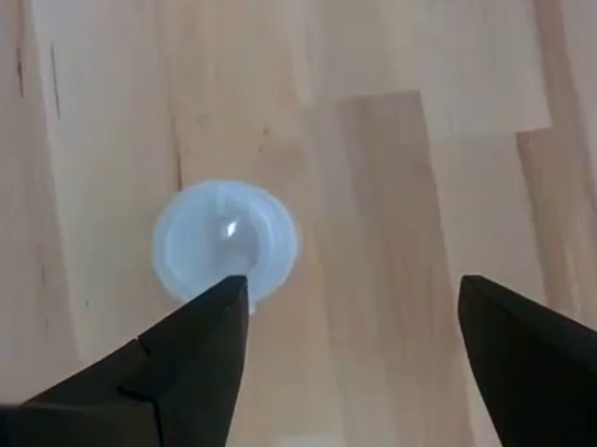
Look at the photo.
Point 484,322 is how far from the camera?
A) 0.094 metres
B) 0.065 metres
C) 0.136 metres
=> A
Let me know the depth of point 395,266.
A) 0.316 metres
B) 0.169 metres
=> B
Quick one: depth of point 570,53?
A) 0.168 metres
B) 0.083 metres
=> A
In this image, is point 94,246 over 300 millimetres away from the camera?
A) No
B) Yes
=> A
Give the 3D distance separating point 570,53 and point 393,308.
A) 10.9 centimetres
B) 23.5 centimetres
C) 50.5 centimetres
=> A
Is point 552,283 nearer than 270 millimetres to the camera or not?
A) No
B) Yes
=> B
